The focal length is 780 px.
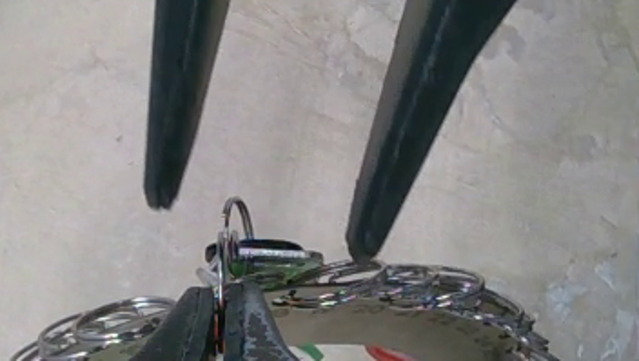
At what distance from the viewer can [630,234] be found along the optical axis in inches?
12.01

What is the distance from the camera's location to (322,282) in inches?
6.05

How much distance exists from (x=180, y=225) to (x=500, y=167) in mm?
135

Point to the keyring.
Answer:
[474,340]

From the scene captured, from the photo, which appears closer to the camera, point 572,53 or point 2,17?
point 572,53

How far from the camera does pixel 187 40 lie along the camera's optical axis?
0.121 m

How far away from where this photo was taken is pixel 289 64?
366 mm

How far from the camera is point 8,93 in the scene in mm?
376

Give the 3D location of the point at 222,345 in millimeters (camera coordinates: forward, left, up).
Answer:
(119, 15, -25)

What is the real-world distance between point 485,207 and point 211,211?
0.113 m

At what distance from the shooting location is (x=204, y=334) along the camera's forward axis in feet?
0.372

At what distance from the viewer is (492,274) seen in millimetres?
302

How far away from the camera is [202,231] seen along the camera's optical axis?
1.066 ft

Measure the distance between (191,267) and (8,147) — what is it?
0.377 ft

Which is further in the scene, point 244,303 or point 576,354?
point 576,354

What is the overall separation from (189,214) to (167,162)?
20.2cm

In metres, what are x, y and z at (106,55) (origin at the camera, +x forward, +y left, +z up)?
(0.381, 0.107, 0.062)

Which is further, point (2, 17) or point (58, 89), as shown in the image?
point (2, 17)
